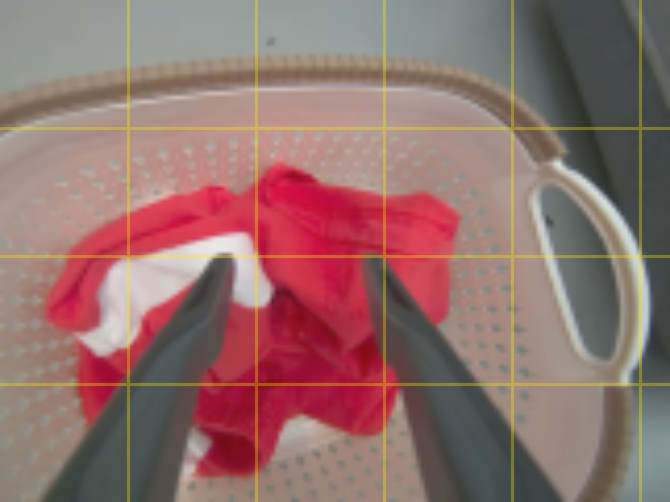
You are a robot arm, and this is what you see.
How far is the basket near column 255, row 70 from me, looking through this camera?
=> about 5.7 inches
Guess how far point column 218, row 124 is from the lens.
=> about 6.6 inches
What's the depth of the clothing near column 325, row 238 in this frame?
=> about 6.9 inches
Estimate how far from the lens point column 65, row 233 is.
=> about 7.0 inches
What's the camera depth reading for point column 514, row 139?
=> about 7.3 inches
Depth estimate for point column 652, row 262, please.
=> about 12.9 inches
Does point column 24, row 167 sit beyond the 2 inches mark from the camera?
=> yep
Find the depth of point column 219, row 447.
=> about 8.1 inches
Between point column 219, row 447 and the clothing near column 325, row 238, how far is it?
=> about 5.8 inches
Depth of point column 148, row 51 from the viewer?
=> about 11.3 inches
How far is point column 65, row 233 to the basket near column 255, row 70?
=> about 5.5 inches
